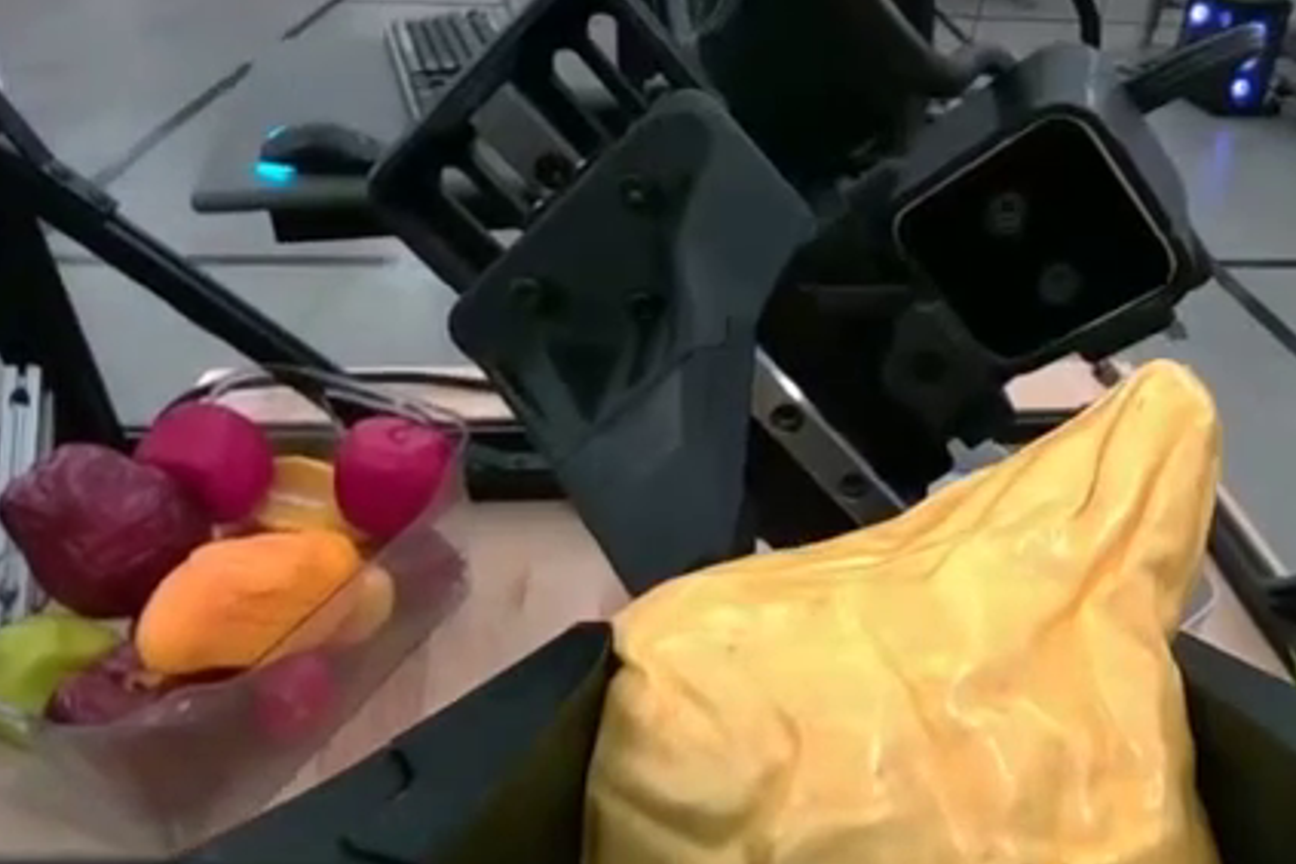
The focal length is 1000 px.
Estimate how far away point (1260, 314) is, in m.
3.003
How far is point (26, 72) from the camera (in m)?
3.607
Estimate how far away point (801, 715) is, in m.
0.080
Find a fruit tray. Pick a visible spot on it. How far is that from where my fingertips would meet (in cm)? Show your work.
Where the fingertips would meet: at (872, 668), depth: about 10.9 cm
Fruit tray: at (173, 666), depth: about 42.1 cm
Ahead = object depth - fingertip depth = 42.1 - 10.9 = 31.2 cm
Right of the fingertips: about -26.7 cm
Down from the fingertips: about 5.3 cm
Total distance = sqrt(ahead^2 + right^2 + down^2) = sqrt(31.2^2 + (-26.7)^2 + 5.3^2) = 41.4 cm
